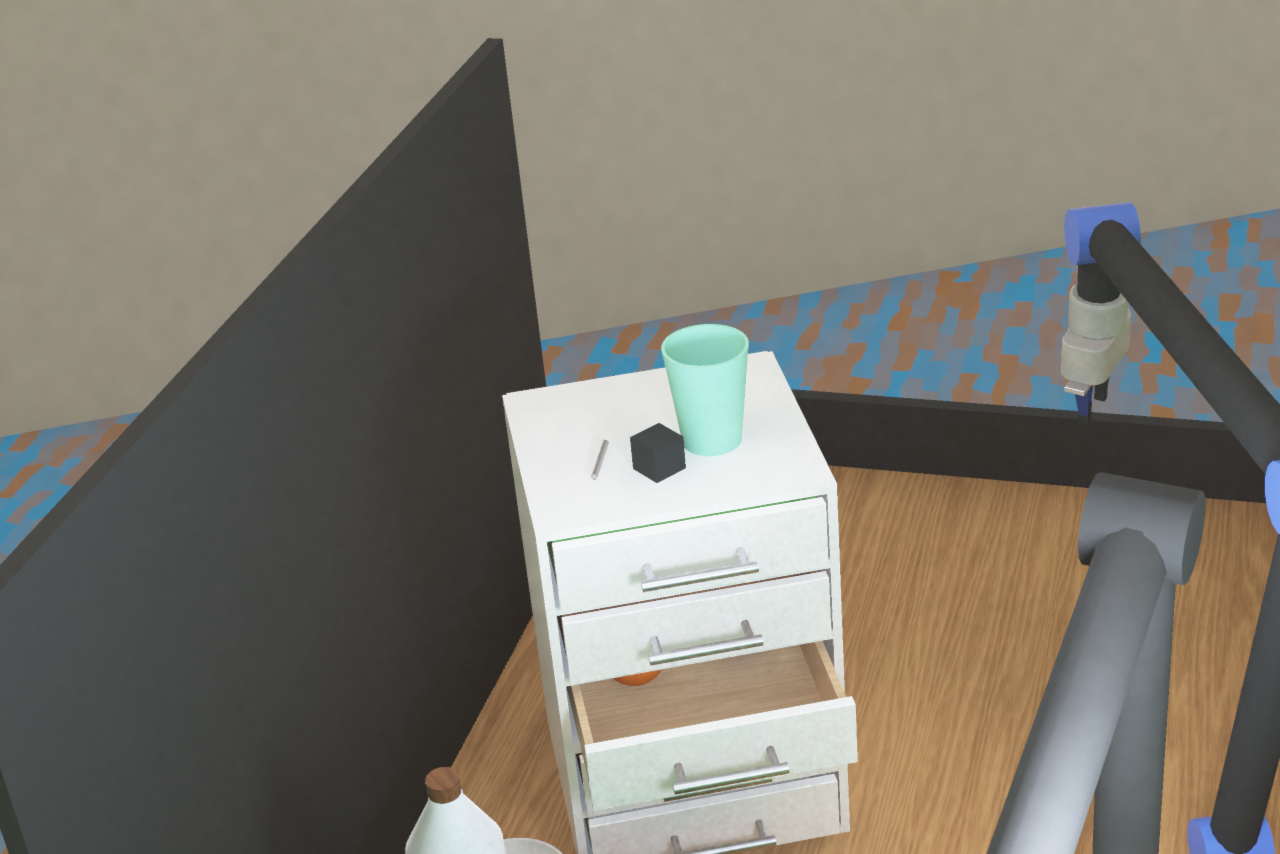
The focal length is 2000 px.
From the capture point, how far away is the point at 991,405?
8.483 ft

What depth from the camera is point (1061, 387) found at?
452.8 cm

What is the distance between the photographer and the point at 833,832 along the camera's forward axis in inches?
81.59

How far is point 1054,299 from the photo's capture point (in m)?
4.877

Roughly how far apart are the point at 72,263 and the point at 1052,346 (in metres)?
2.272

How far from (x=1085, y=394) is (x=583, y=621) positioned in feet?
2.008

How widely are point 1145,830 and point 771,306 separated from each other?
135.81 inches

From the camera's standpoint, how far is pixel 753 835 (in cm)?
205.5

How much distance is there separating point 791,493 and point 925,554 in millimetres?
679

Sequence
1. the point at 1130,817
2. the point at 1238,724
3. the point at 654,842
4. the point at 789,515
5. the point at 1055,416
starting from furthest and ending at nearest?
the point at 1055,416 → the point at 654,842 → the point at 789,515 → the point at 1238,724 → the point at 1130,817

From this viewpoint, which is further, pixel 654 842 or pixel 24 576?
pixel 654 842

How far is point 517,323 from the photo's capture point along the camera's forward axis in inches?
104.02

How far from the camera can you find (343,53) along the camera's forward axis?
175.06 inches

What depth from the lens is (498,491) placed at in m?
2.624

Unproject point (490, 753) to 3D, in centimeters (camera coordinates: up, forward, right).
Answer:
(-36.7, 224.4, -16.8)

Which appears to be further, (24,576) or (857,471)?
(857,471)

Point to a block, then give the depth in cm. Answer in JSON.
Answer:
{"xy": [658, 452], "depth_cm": 187.5}

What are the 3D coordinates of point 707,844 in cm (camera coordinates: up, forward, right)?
(-42.8, 205.0, 6.9)
